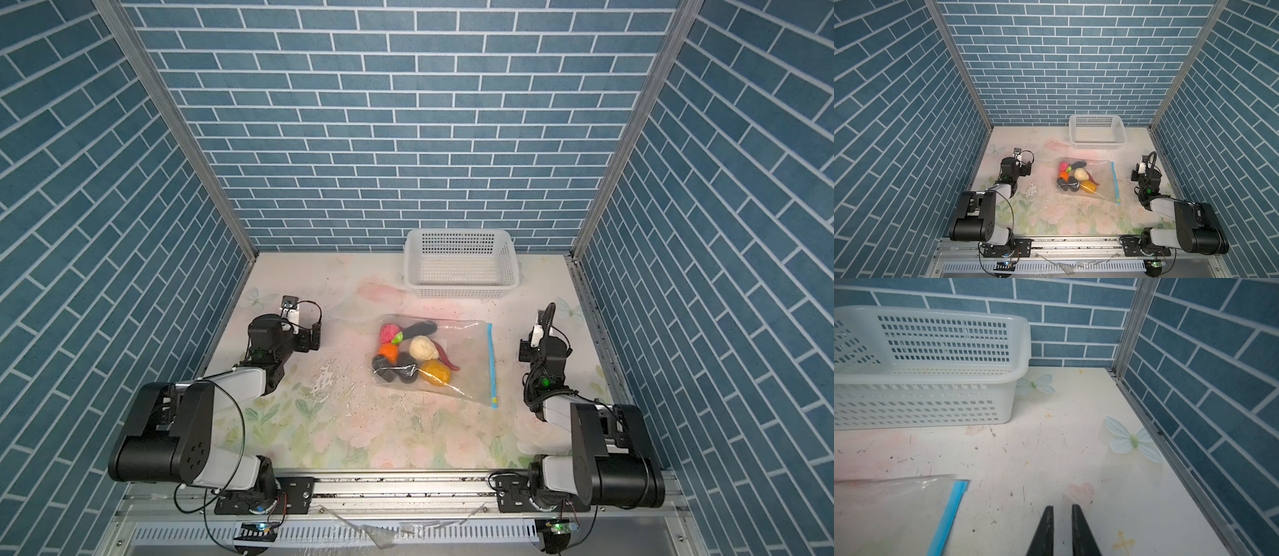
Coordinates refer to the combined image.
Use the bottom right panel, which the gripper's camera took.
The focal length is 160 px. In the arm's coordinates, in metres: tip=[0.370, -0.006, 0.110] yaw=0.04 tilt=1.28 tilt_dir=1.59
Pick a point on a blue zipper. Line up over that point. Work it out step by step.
Blue zipper: pixel (949, 516)
Spot straight below the gripper: (1051, 550)
Gap right in the image ≈ -0.114 m
Gap up in the image ≈ 0.028 m
Image right, in the arm's axes = (cos(yaw), sin(yaw)) = (cos(0.04), sin(0.04)) = (0.999, 0.040)
Image up, in the arm's axes = (-sin(yaw), cos(yaw)) = (-0.040, 0.999)
Move = gap right × image right + gap up × image up = -0.114 × (0.999, 0.040) + 0.028 × (-0.040, 0.999) = (-0.115, 0.023) m
New position = tip + move = (0.370, -0.006) + (-0.115, 0.023) = (0.255, 0.017) m
Distance to move = √((-0.115)² + 0.023²) = 0.117 m
Lined up already (within 0.02 m)? 0.117 ≥ 0.02, so no
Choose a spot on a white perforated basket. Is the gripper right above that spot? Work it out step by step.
White perforated basket: pixel (930, 403)
Spot straight below the gripper: (1051, 550)
Gap right in the image ≈ -0.174 m
Gap up in the image ≈ 0.140 m
Image right, in the arm's axes = (cos(yaw), sin(yaw)) = (cos(0.04), sin(0.04)) = (0.999, 0.040)
Image up, in the arm's axes = (-sin(yaw), cos(yaw)) = (-0.040, 0.999)
Move = gap right × image right + gap up × image up = -0.174 × (0.999, 0.040) + 0.140 × (-0.040, 0.999) = (-0.179, 0.133) m
New position = tip + move = (0.370, -0.006) + (-0.179, 0.133) = (0.191, 0.127) m
Distance to move = √((-0.179)² + 0.133²) = 0.223 m
Lined up (within 0.02 m)? 0.223 ≥ 0.02, so no
